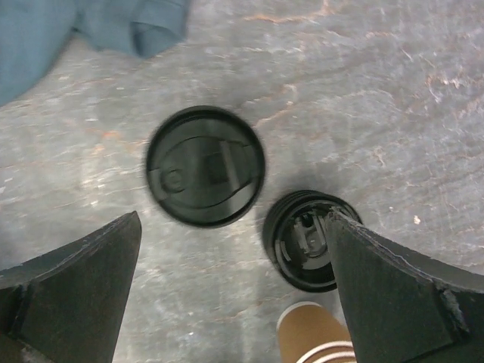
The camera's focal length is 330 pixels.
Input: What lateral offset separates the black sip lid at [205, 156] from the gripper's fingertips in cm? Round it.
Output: left 2
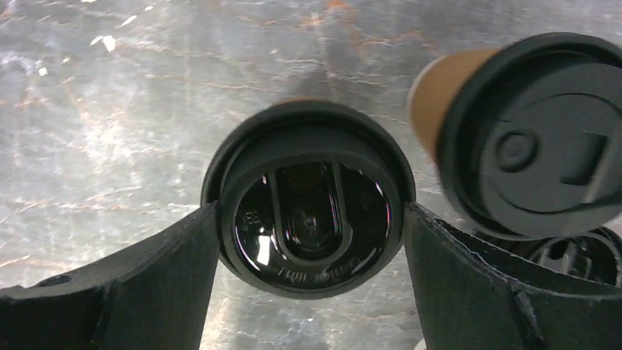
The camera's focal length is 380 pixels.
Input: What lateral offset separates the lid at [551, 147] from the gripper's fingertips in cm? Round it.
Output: right 9
